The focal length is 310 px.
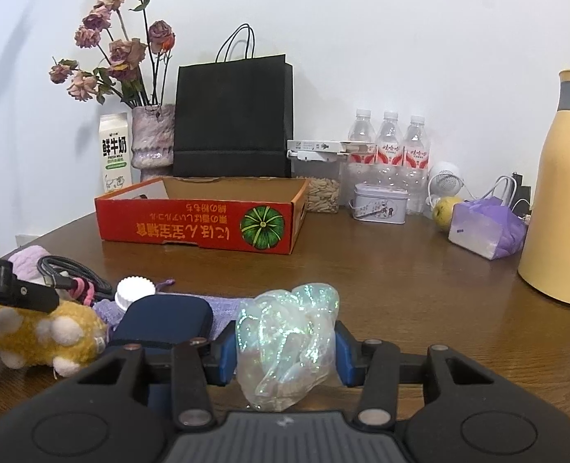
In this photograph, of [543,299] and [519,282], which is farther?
[519,282]

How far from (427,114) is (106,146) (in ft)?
2.393

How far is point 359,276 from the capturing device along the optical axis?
0.345 m

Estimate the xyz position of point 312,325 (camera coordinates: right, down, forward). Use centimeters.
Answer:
(1.1, 3.9, 12.1)

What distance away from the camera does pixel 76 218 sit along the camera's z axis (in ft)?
2.826

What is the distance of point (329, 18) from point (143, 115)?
0.476m

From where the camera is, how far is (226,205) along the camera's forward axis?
38.7 centimetres

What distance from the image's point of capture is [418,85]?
1.946ft

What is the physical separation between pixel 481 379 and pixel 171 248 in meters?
0.414

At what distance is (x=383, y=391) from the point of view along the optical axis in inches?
2.48

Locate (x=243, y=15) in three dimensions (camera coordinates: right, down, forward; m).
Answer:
(-0.101, -0.535, 0.607)

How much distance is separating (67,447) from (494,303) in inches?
14.69

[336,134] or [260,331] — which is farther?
[336,134]

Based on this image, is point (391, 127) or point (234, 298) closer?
point (234, 298)

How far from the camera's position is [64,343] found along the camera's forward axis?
152 mm

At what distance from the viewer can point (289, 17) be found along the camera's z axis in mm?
593

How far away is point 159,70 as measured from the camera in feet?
2.212
